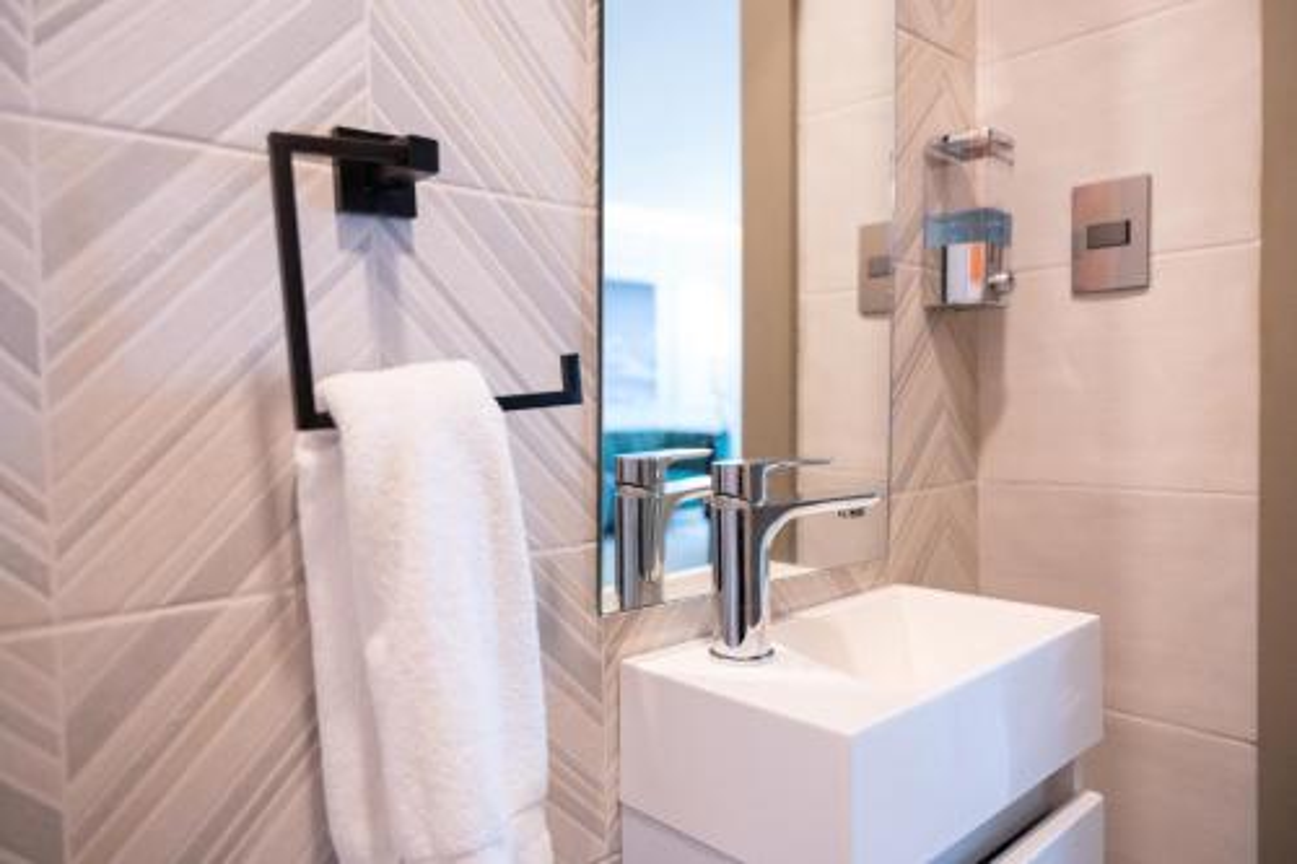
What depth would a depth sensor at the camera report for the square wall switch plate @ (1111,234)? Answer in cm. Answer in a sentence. The camera is 114.6 cm from the square wall switch plate @ (1111,234).
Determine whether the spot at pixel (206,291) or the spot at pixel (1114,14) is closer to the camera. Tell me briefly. Closer: the spot at pixel (206,291)
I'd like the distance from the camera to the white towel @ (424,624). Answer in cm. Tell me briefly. Somewhere near 63.5 cm.
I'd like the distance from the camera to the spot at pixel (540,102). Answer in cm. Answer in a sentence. I'd estimate 81.3 cm.
